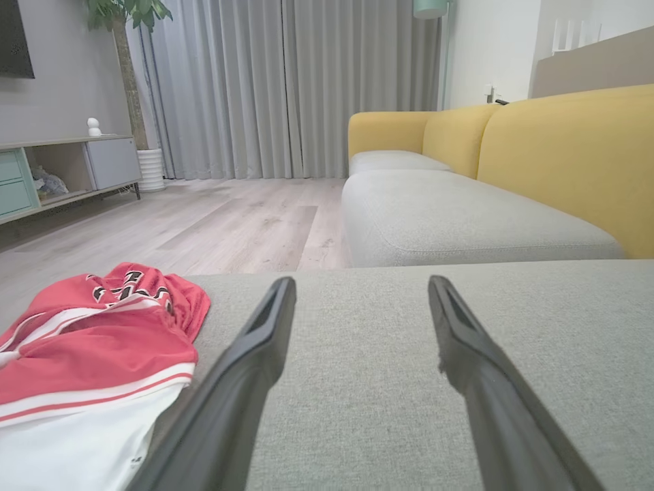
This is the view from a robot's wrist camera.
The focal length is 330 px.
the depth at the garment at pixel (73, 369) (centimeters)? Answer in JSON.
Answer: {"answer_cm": 24.6}
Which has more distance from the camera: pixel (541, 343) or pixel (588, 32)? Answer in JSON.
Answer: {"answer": "pixel (588, 32)"}
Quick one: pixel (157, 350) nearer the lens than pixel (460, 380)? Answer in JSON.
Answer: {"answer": false}
